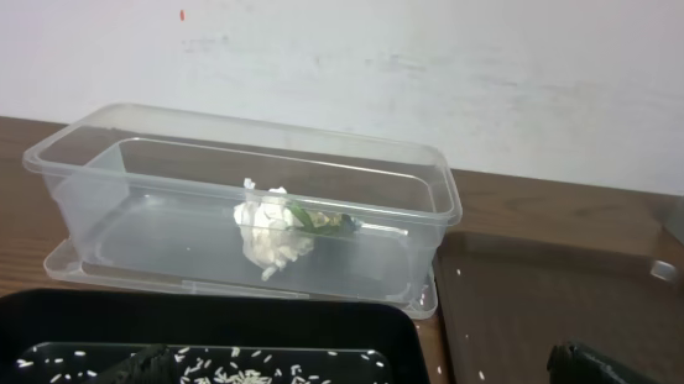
The remaining forward travel before the fingers are even with the wrapper seen at column 322, row 221 is twenty centimetres.
Along the gripper's pointing direction, the tissue seen at column 270, row 235 lies ahead of the fingertips by twenty centimetres.
